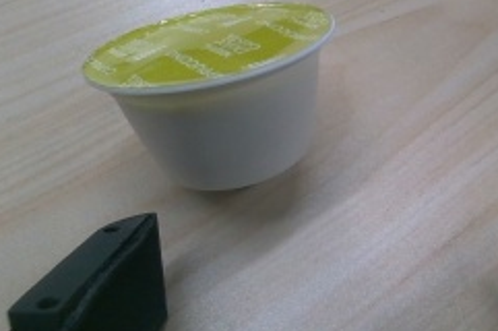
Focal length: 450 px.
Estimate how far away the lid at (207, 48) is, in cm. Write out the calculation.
Actual size ≈ 5.2 cm
Edges: (87, 78), (332, 17)
Apparent size = √((332 − 87)² + (78 − 17)²) = 252 px
Distance = focal length × actual size / apparent size = 450 × 5.2 / 252 = 9.3 cm
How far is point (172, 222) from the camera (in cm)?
11.8
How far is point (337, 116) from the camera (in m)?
0.135
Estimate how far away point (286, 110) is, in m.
0.094
